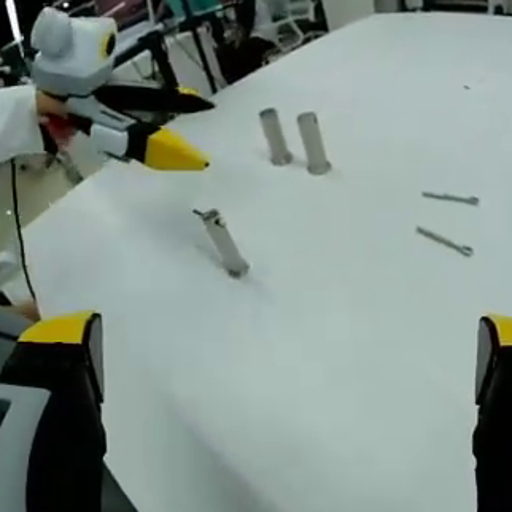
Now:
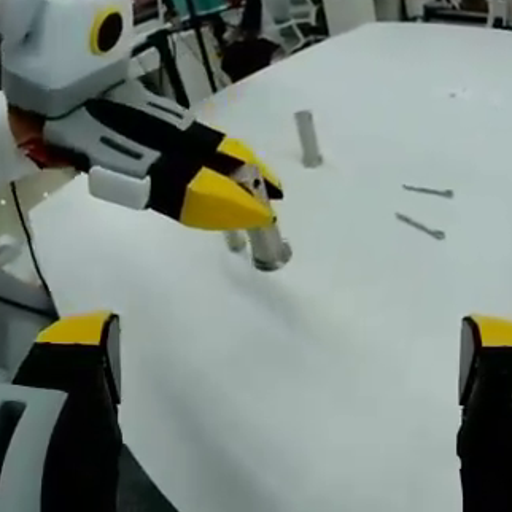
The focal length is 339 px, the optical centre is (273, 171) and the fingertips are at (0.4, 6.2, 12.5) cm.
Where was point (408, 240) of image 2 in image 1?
[432, 254]
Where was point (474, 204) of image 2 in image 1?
[496, 206]
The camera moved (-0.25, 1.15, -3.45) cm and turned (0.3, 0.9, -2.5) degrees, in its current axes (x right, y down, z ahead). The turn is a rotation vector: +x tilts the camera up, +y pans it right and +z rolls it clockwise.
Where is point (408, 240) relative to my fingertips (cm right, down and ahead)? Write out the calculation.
Same point in image 1: (432, 254)
Lens distortion: too large to triangulate
Depth ≈ 26.6 cm
Right of the camera ≈ 11.4 cm
Down from the camera ≈ 5.8 cm
From the fingertips = (right, down, depth) − fingertips = (11.4, 5.8, 26.6) − (0.4, 6.2, 12.5) = (11.0, -0.4, 14.1) cm
Would the fingertips close on that exact spot? no
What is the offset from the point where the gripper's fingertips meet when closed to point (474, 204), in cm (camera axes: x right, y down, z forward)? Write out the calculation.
Same point in image 1: (496, 206)
Lens distortion: too large to triangulate
Depth ≈ 27.7 cm
Right of the camera ≈ 18.9 cm
Down from the camera ≈ 3.1 cm
From the fingertips = (right, down, depth) − fingertips = (18.9, 3.1, 27.7) − (0.4, 6.2, 12.5) = (18.5, -3.1, 15.2) cm
Would the fingertips close on that exact spot? no
